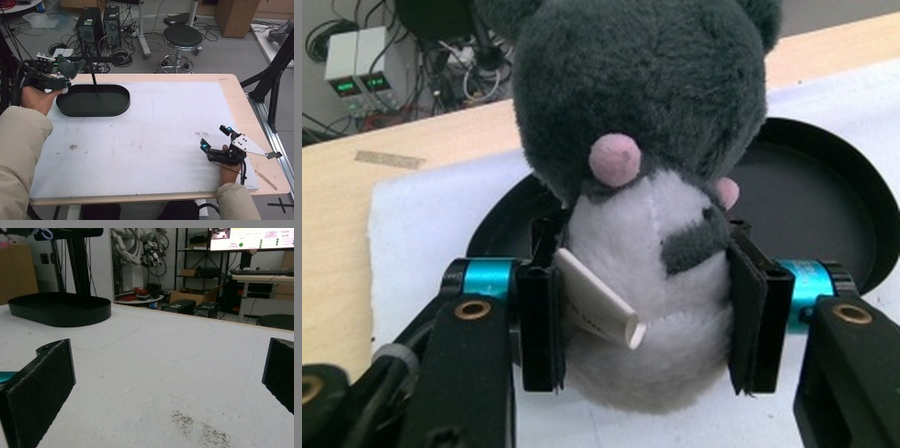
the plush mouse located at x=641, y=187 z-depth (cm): 7.7
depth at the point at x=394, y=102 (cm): 122.5
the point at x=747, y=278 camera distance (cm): 7.9
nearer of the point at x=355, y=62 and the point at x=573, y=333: point at x=573, y=333
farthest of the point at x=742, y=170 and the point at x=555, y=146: point at x=742, y=170
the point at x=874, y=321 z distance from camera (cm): 6.7
